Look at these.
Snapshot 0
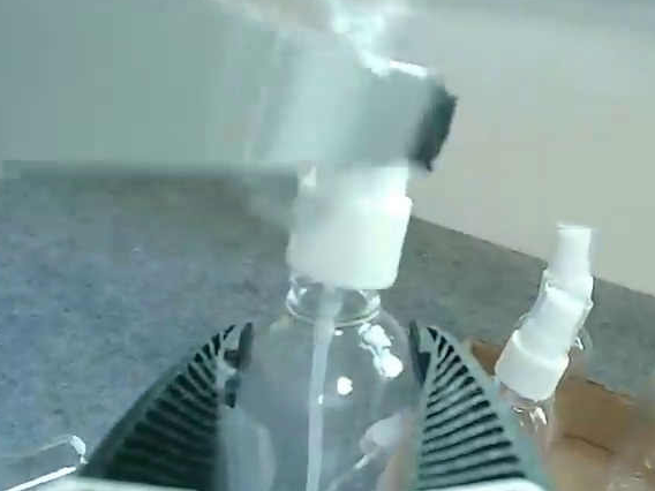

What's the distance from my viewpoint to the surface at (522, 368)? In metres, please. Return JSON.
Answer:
{"result_m": 0.190}
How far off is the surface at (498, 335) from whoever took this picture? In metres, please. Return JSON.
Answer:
{"result_m": 0.384}
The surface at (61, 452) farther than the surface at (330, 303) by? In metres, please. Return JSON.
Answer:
{"result_m": 0.190}
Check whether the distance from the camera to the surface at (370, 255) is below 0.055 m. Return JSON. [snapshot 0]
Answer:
{"result": false}
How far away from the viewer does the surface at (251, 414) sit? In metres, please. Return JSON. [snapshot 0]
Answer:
{"result_m": 0.106}
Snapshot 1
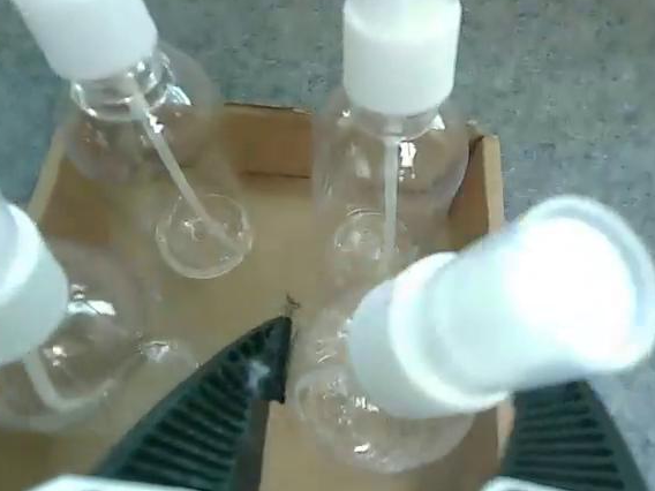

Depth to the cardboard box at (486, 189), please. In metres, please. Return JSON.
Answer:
{"result_m": 0.174}
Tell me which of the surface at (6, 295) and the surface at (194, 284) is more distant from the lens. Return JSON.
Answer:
{"result": "surface at (194, 284)"}
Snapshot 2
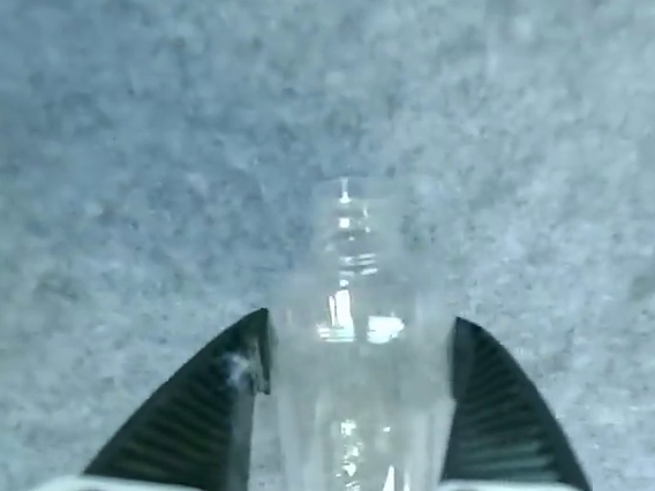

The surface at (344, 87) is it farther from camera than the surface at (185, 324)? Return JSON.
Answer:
{"result": false}
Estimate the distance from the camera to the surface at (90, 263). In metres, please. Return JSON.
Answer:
{"result_m": 0.136}
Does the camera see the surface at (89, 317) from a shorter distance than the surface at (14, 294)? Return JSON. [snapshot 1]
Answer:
{"result": false}
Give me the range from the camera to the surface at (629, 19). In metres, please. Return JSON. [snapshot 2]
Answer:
{"result_m": 0.105}
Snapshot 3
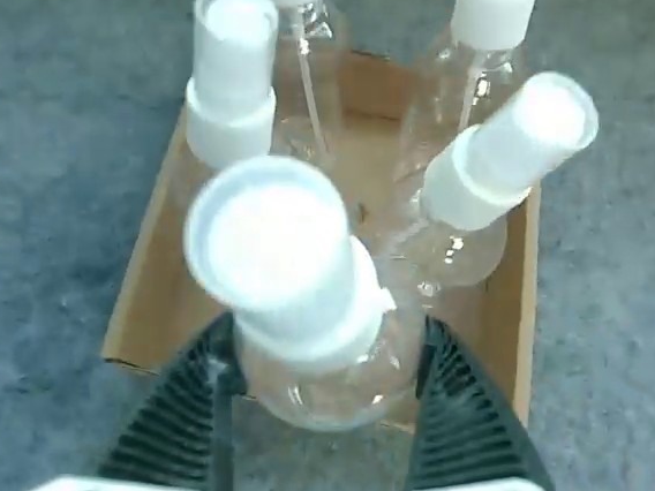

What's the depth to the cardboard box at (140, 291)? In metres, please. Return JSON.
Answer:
{"result_m": 0.198}
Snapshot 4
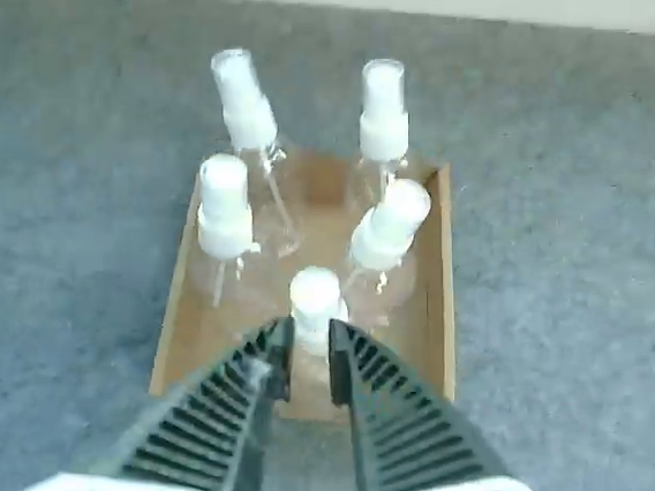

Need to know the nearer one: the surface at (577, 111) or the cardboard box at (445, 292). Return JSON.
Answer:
{"result": "cardboard box at (445, 292)"}
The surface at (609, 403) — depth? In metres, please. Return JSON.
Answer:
{"result_m": 0.292}
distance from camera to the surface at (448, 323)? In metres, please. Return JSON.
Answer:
{"result_m": 0.275}
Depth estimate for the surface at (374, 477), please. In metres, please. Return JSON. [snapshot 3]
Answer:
{"result_m": 0.214}
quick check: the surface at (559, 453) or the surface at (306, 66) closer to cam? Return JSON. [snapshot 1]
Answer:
{"result": "surface at (559, 453)"}
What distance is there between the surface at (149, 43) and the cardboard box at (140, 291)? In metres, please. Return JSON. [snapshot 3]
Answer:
{"result_m": 0.157}
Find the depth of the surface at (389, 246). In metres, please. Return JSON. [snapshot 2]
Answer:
{"result_m": 0.124}
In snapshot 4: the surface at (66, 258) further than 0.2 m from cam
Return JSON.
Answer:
{"result": true}
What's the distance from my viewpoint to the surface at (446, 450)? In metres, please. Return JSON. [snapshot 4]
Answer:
{"result_m": 0.086}
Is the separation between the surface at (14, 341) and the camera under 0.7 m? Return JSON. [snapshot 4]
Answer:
{"result": true}
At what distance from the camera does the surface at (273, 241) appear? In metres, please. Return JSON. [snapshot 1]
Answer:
{"result_m": 0.209}
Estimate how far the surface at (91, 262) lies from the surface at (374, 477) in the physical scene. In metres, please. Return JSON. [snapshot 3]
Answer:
{"result_m": 0.156}
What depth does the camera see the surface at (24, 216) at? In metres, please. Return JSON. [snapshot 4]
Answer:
{"result_m": 0.356}
